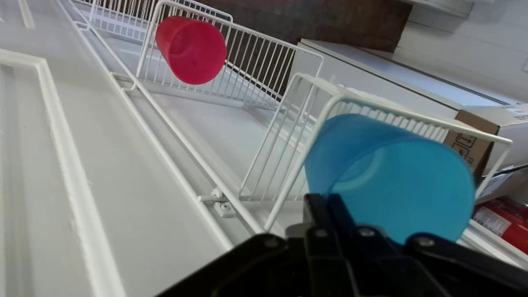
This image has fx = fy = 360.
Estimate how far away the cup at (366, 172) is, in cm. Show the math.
Actual size ~ 8.7 cm
Edge pixels: (308, 150), (471, 213)
Size in the image = sqrt((471 - 308)**2 + (213 - 150)**2) = 175 px
Depth = focal length * actual size / size in the image = 360 * 8.7 / 175 = 17.9 cm
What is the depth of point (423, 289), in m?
0.091
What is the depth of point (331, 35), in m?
1.635
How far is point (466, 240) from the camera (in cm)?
40.2
